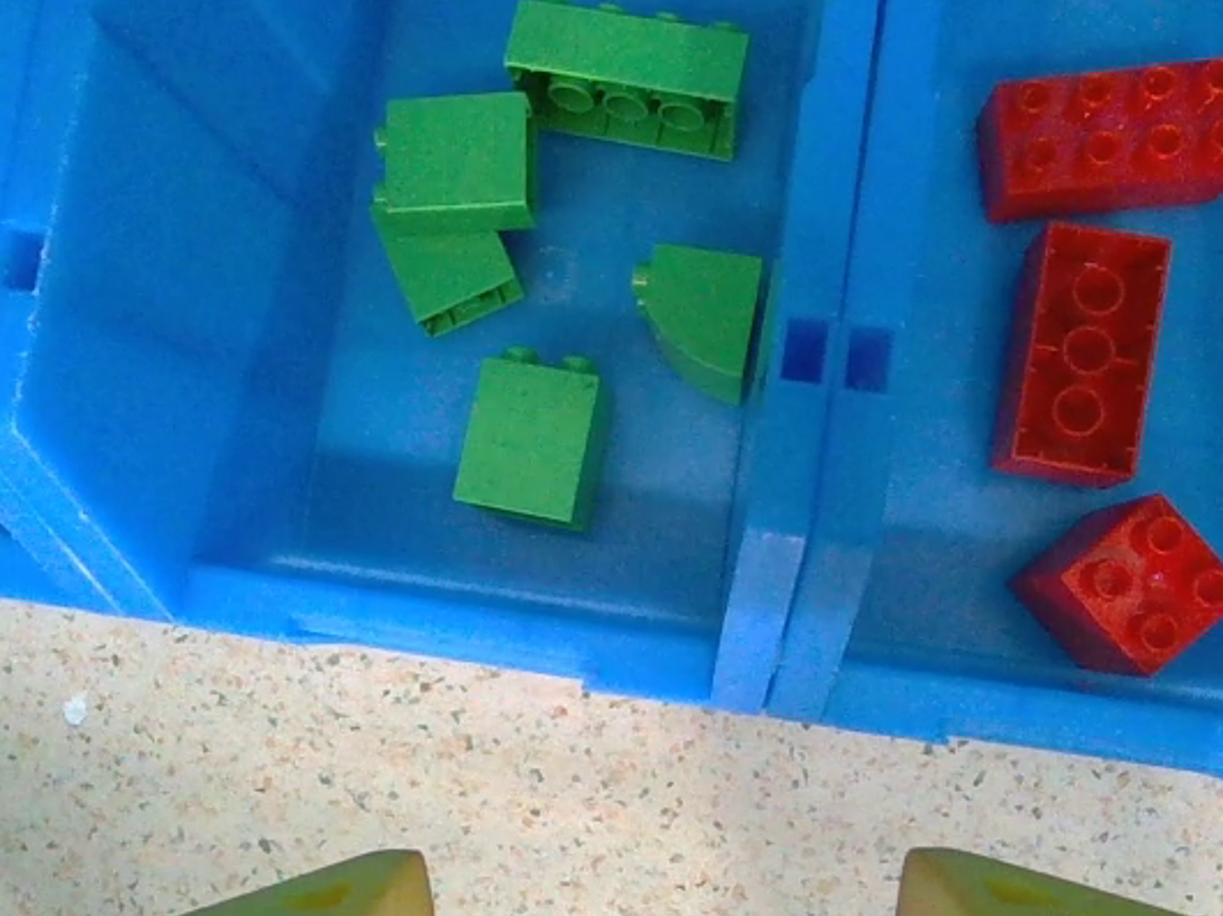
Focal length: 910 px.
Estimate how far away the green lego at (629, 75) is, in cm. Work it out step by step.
Physical size ≈ 6.3 cm
Edges: (506, 54), (738, 94)
Size in pixels = √((738 − 506)² + (94 − 54)²) = 235 px
Distance = focal length × physical size ÷ size in pixels = 910 × 6.3 ÷ 235 = 24.4 cm
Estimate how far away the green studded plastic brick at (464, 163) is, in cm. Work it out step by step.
Physical size ≈ 4.0 cm
Edges: (386, 163), (534, 163)
Size in pixels = 534 − 386 = 148 px
Distance = focal length × physical size ÷ size in pixels = 910 × 4.0 ÷ 148 = 24.6 cm
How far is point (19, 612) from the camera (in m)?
0.28
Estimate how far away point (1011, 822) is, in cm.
25.0
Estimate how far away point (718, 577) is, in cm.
25.7
